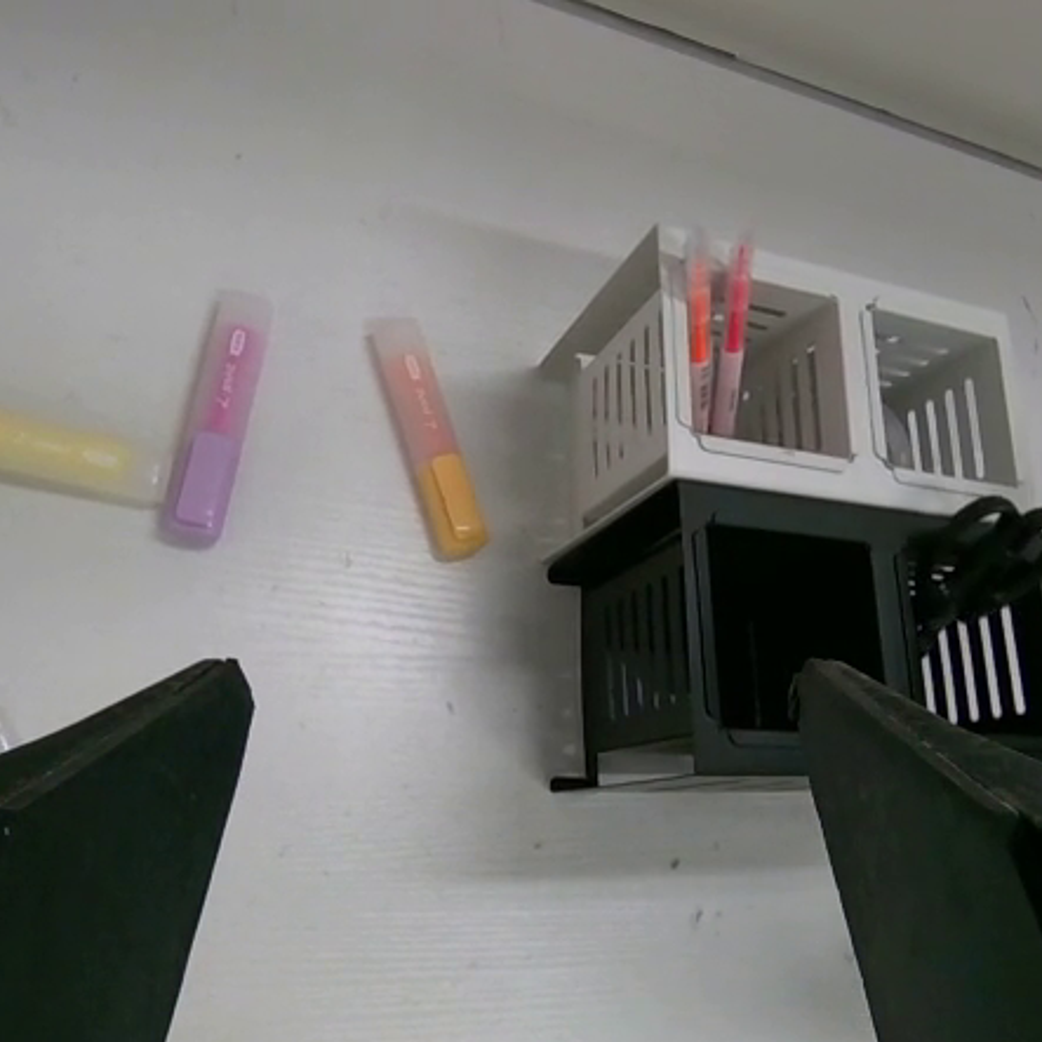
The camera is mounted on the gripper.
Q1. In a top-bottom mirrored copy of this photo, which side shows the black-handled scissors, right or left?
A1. right

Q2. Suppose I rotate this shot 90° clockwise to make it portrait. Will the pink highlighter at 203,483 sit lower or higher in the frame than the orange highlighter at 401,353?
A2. higher

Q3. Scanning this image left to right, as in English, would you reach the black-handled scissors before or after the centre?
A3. after

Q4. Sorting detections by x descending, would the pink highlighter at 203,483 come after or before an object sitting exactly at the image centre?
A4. after

